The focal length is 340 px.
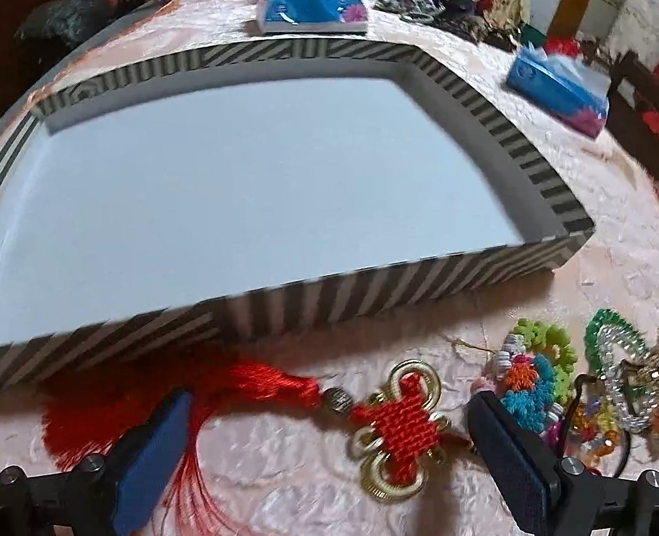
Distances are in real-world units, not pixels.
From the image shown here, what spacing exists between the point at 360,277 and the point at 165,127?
0.603 ft

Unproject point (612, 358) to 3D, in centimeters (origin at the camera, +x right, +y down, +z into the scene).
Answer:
(15.7, 4.4, 13.4)

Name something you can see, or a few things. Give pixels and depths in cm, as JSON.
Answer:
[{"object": "long red tassel", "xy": [203, 400], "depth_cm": 10.9}, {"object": "knot", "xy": [408, 432], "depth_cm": 10.6}]

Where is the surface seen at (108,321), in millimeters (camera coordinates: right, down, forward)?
(-64, 14, 82)

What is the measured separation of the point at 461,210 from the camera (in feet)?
0.588

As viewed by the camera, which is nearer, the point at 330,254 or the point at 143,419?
the point at 143,419

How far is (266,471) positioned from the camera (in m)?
0.099

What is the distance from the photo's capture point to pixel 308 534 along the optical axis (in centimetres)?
8.7

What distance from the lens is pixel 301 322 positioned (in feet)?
0.397

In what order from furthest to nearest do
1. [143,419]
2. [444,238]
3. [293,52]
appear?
[293,52] > [444,238] > [143,419]

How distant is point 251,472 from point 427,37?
1.804 feet

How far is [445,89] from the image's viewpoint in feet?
0.760

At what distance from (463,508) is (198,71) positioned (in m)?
0.315

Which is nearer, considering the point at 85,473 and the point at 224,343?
the point at 85,473

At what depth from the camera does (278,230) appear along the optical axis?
156mm

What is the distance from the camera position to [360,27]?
0.355 meters

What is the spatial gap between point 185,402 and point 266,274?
0.062 metres

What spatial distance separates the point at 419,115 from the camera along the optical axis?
23.7 cm
